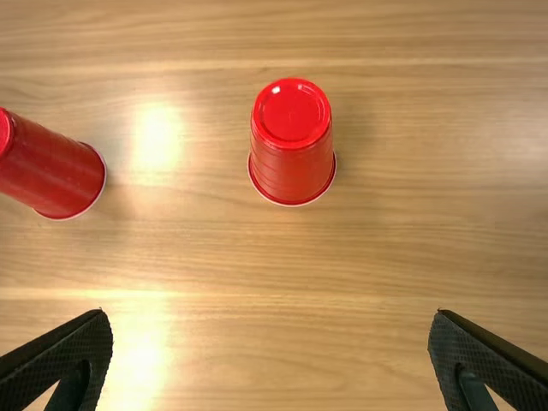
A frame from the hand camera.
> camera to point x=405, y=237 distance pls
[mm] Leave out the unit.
338
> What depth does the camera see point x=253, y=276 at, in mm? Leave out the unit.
341
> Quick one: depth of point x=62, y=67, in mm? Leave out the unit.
417
